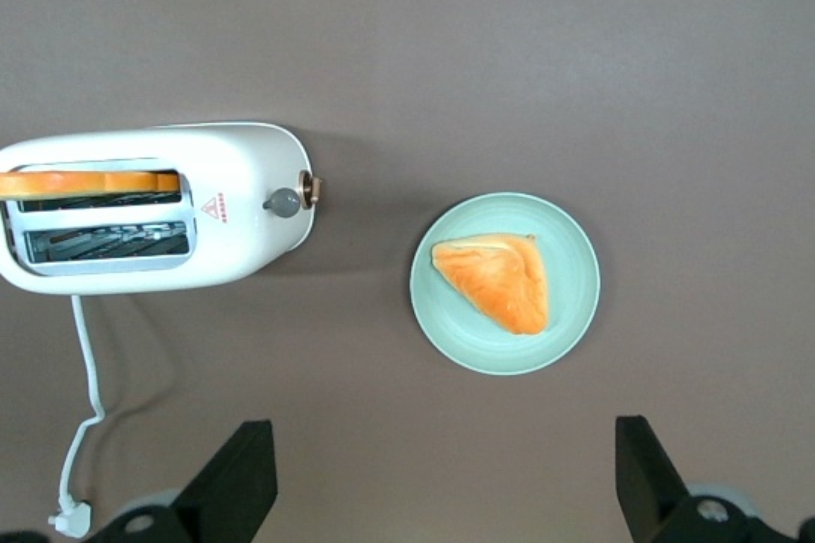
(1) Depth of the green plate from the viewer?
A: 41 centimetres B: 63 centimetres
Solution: B: 63 centimetres
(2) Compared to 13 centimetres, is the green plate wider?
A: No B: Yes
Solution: B: Yes
